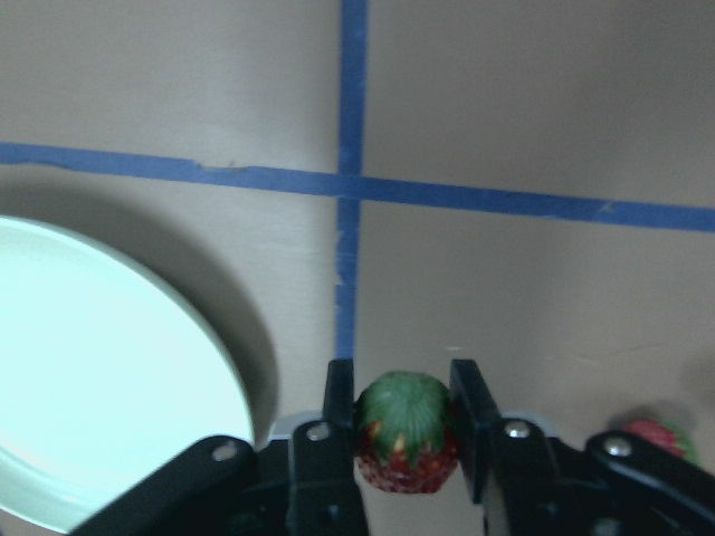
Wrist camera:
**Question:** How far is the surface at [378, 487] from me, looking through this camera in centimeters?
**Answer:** about 13 centimeters

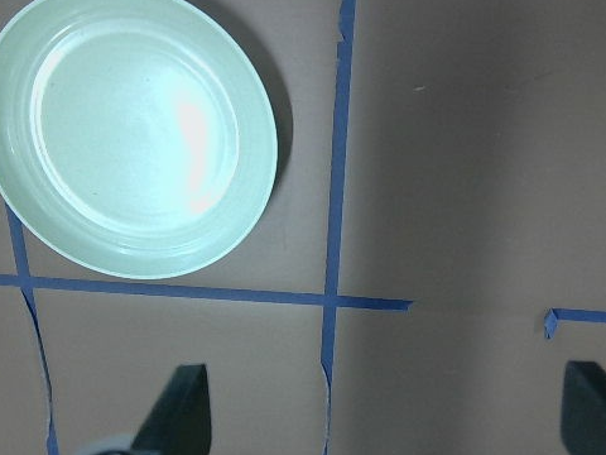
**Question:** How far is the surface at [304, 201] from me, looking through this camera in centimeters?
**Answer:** about 42 centimeters

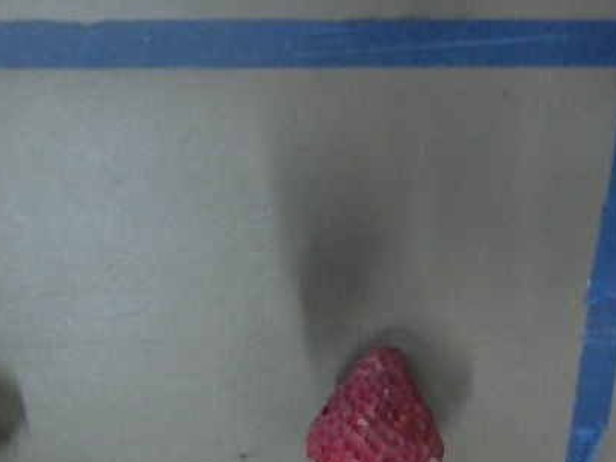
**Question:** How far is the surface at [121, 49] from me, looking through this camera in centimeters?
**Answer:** about 15 centimeters

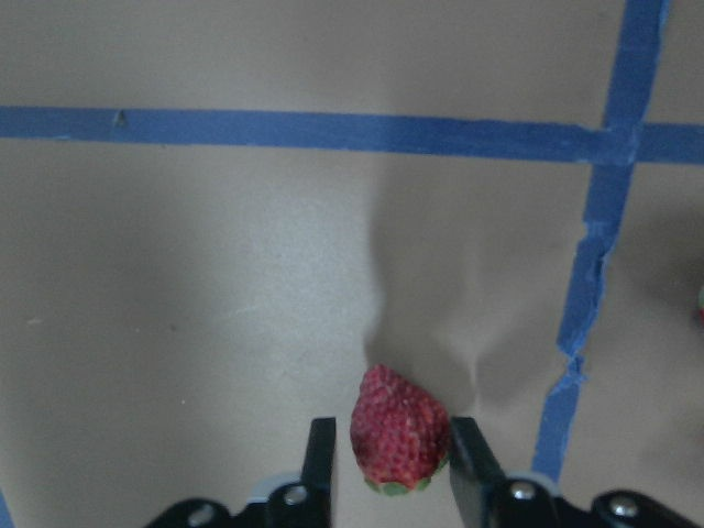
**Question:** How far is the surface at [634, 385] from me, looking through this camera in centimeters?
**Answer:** about 15 centimeters

